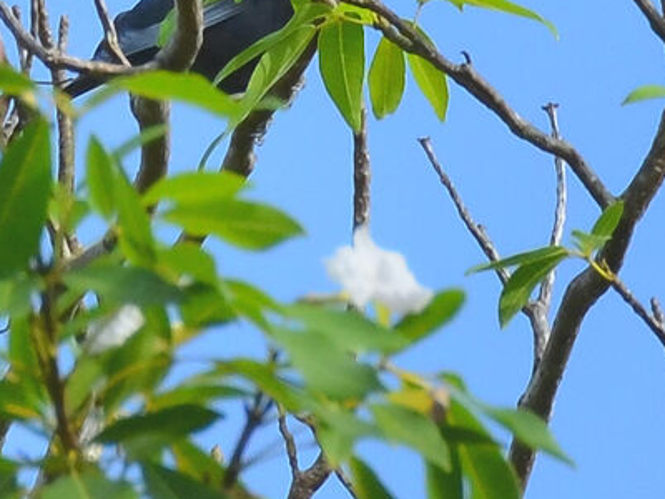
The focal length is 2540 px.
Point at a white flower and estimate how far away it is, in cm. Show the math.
Position in the image: (376, 276)
Endpoints: (334, 250), (426, 305)
Span in pixels = sqrt((426 - 334)**2 + (305 - 250)**2) = 107 px
True span ~ 5.6 cm
Distance from the camera = focal length * true span / span in pixels = 2540 * 5.6 / 107 = 132.9 cm
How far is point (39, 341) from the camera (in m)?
1.336
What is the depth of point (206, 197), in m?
1.325
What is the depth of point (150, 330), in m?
1.340
